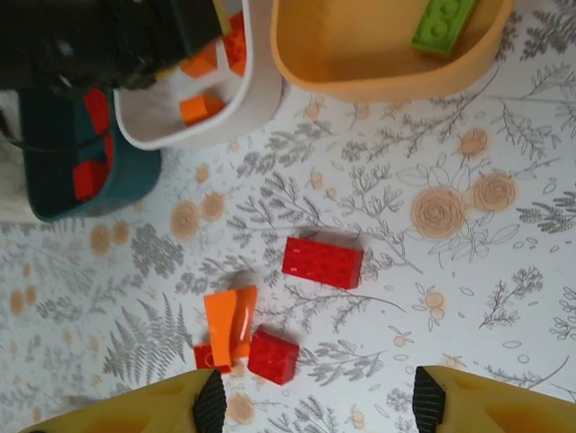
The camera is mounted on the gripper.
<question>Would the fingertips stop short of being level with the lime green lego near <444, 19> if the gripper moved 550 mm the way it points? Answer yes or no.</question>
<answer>no</answer>
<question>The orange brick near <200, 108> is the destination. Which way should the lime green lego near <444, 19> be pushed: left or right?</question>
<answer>left</answer>
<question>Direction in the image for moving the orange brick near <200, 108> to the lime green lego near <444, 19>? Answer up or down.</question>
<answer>up</answer>
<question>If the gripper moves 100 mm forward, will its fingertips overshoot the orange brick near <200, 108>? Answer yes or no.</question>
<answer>no</answer>
